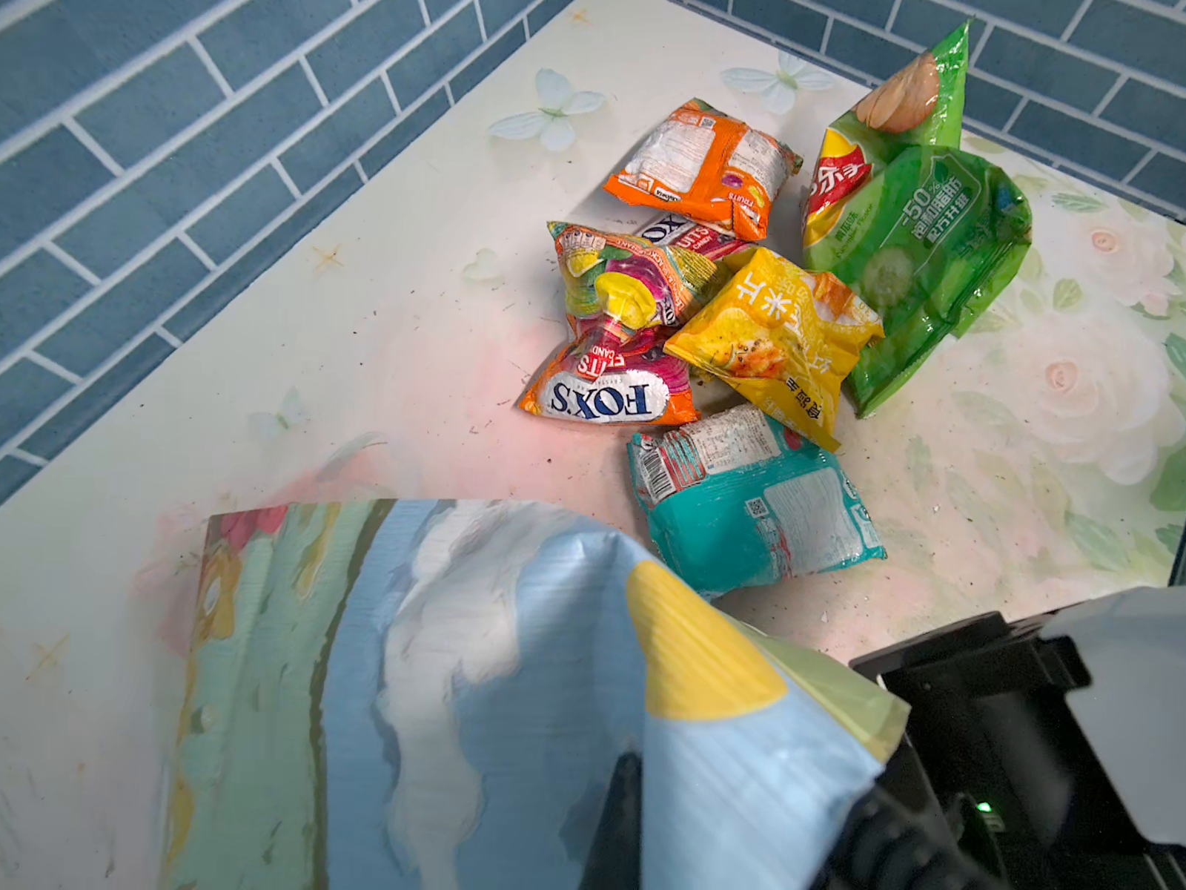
With columns numbered from the left edge, is the column shift that would bring the yellow packet located at <778, 335> to the centre negative or positive?
Answer: Negative.
If objects in the photo were listed from top to bottom, which of the teal packet located at <749, 498> or the yellow packet located at <778, 335> would come earlier?
Answer: The yellow packet.
Using clock directions with 12 straight ahead, is the green packet located at <926, 239> nearer 3 o'clock or 9 o'clock for someone behind the camera facing the same way?
Answer: 3 o'clock.
